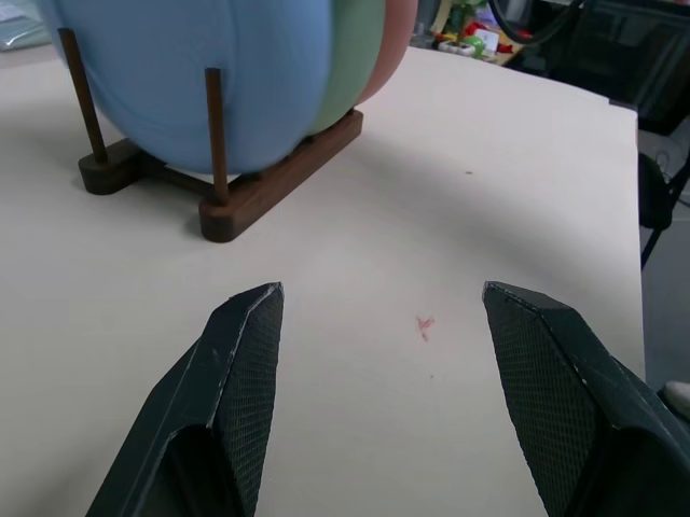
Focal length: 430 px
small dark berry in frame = false
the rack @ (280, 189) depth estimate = 291 millimeters
